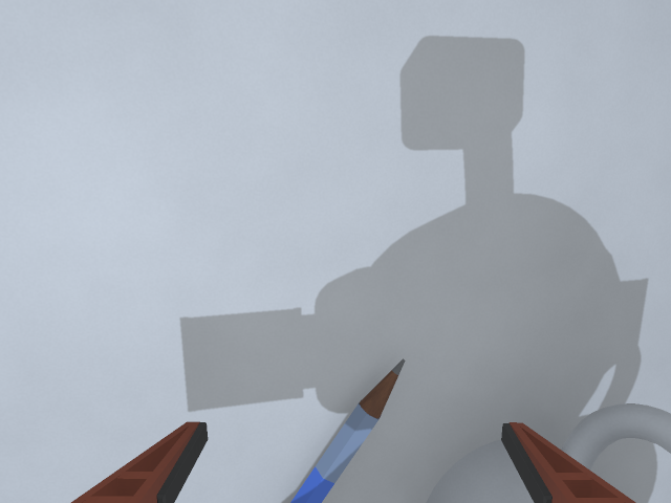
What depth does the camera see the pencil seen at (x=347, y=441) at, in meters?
0.130 meters
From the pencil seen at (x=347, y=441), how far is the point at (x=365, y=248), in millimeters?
62 millimeters
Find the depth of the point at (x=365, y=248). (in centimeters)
12.7 centimeters
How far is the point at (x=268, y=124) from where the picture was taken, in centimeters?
11.5 centimeters
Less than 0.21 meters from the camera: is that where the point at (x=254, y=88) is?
yes
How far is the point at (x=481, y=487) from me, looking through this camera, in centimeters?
13.5 centimeters
